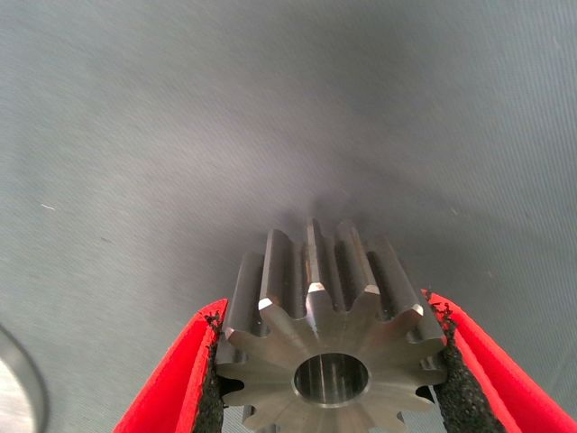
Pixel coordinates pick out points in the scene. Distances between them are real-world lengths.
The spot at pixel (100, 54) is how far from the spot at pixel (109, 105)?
1.2 centimeters.
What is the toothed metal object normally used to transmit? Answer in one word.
Motion
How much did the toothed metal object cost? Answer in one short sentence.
The photo can't tell me what it cost.
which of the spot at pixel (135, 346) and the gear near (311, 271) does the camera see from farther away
The spot at pixel (135, 346).
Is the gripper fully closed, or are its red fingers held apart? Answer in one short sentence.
The gripper is partly open, with its red fingers held apart by the object between them.
